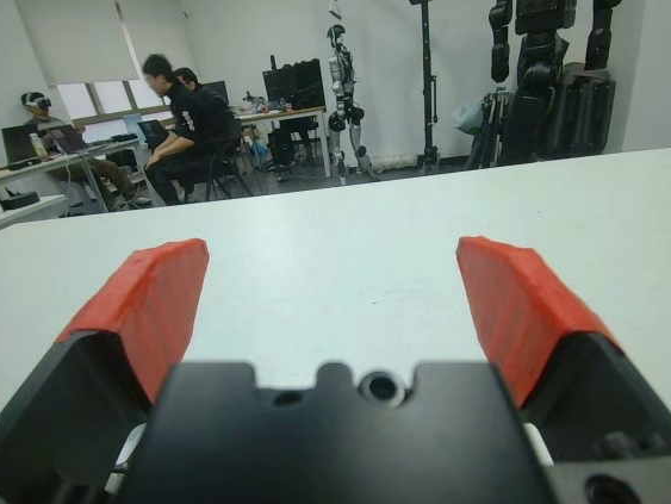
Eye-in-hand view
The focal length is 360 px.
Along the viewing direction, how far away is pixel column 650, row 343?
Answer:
about 22 cm
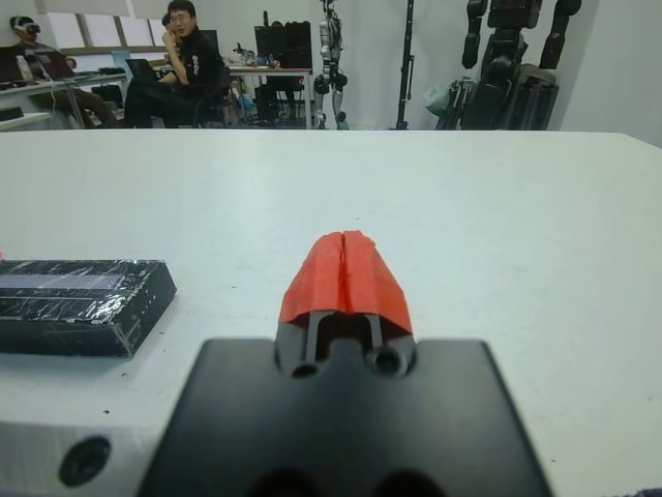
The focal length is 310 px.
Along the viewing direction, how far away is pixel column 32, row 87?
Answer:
about 169 cm
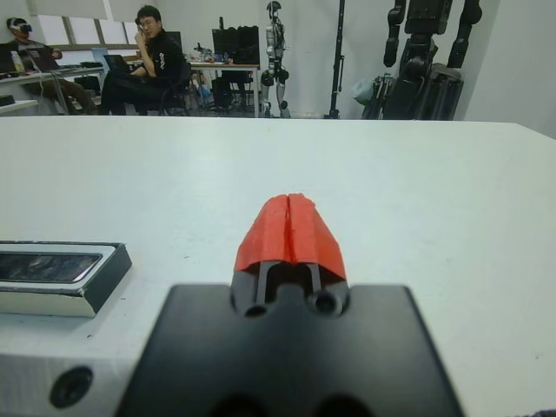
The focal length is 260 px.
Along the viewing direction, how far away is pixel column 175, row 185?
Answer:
about 32 cm
